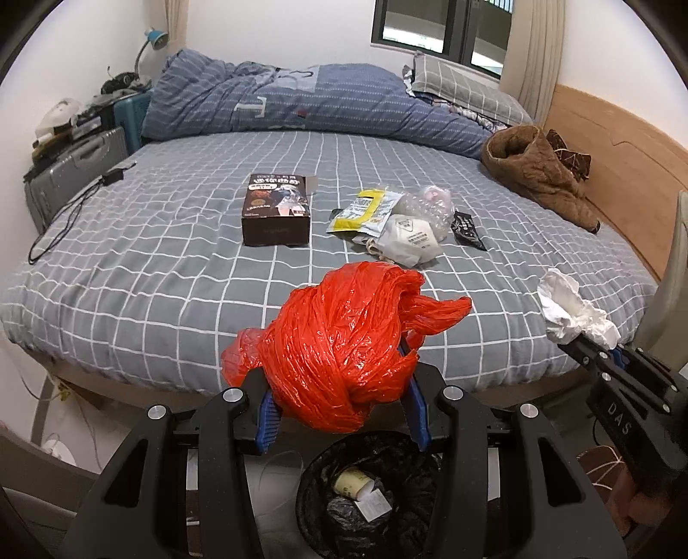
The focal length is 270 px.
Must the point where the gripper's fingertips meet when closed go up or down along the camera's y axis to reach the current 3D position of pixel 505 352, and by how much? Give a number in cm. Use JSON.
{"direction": "down", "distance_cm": 5.2}

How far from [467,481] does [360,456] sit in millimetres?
463

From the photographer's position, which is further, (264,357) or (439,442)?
(264,357)

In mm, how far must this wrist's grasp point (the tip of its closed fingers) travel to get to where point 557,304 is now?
147

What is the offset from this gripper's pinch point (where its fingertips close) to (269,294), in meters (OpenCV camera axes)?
(-0.078, -0.022, 0.149)

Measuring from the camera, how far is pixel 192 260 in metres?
0.306

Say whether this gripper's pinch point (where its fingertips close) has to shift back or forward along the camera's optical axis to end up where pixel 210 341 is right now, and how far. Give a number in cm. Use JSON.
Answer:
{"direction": "forward", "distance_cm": 11.2}

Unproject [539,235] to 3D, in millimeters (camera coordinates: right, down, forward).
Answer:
(462, -111, 486)

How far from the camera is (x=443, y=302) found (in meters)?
0.133

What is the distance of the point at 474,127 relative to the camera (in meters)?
0.881

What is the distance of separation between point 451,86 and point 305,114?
2.103 ft

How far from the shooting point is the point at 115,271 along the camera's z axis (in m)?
0.265

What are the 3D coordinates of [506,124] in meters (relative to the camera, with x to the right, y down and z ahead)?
(0.754, -0.723, 0.873)

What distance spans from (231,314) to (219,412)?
0.207m

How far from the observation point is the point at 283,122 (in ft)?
2.821

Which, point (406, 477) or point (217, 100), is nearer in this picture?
point (406, 477)

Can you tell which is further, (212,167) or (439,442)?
(212,167)

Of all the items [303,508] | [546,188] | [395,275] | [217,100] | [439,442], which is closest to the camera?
[439,442]

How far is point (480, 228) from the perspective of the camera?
463 mm

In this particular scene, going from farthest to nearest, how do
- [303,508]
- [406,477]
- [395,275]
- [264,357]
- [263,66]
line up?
1. [263,66]
2. [406,477]
3. [303,508]
4. [395,275]
5. [264,357]

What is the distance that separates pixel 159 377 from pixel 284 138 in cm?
84.3

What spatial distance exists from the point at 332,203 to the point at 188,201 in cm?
27.5

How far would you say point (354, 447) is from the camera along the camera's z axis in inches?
15.84

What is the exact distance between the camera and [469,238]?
0.419m

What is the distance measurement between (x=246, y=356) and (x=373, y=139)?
99.7 cm

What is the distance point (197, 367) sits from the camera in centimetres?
23.8

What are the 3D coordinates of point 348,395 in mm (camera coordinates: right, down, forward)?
(2, 35, 78)
